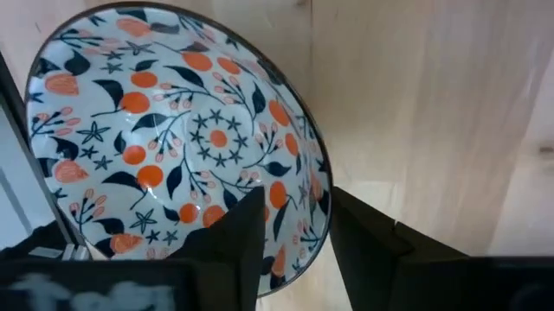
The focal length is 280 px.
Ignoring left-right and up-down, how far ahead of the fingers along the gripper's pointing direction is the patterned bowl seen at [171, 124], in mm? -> Approximately 36mm
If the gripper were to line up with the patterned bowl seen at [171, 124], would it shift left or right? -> Left
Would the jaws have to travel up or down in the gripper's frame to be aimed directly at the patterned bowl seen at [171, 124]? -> Up
